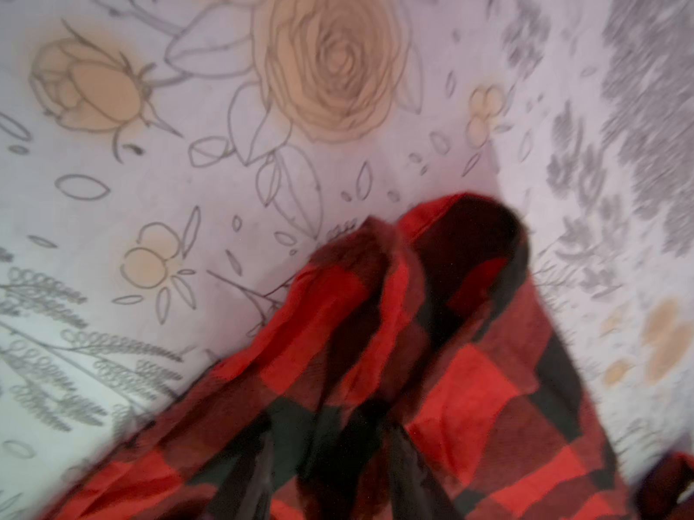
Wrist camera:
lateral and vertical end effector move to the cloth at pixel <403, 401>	Right: 0.9 inches, then up: 0.6 inches.
